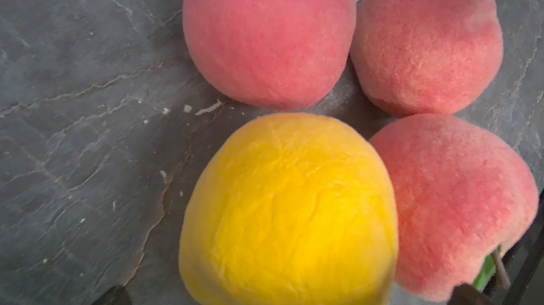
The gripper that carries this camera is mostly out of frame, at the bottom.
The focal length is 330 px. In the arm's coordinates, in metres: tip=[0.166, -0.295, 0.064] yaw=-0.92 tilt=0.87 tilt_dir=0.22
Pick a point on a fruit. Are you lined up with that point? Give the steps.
Fruit: at (289, 226)
Going straight down, the gripper lands at: (288, 298)
Error right in the image ≈ -0.007 m
Error up in the image ≈ 0.019 m
Image right, in the arm's axes = (cos(yaw), sin(yaw)) = (cos(-0.92), sin(-0.92)) = (0.606, -0.796)
Image up, in the arm's axes = (-sin(yaw), cos(yaw)) = (0.796, 0.606)
Move = error right × image right + error up × image up = -0.007 × (0.606, -0.796) + 0.019 × (0.796, 0.606) = (0.011, 0.017) m
Target = tip + move = (0.166, -0.295) + (0.011, 0.017) = (0.177, -0.278) m
Length of the move = √(0.011² + 0.017²) = 0.02025 m
Lined up (within 0.02 m)? 0.02025 ≥ 0.02, so no
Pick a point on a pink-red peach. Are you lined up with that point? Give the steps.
Pink-red peach: at (269, 7)
Going straight down, the gripper lands at: (288, 298)
Error right in the image ≈ -0.009 m
Error up in the image ≈ 0.085 m
Image right, in the arm's axes = (cos(yaw), sin(yaw)) = (cos(-0.92), sin(-0.92)) = (0.606, -0.796)
Image up, in the arm's axes = (-sin(yaw), cos(yaw)) = (0.796, 0.606)
Move = error right × image right + error up × image up = -0.009 × (0.606, -0.796) + 0.085 × (0.796, 0.606) = (0.062, 0.059) m
Target = tip + move = (0.166, -0.295) + (0.062, 0.059) = (0.228, -0.236) m
Length of the move = √(0.062² + 0.059²) = 0.086 m
Lined up (within 0.02 m)? 0.086 ≥ 0.02, so no
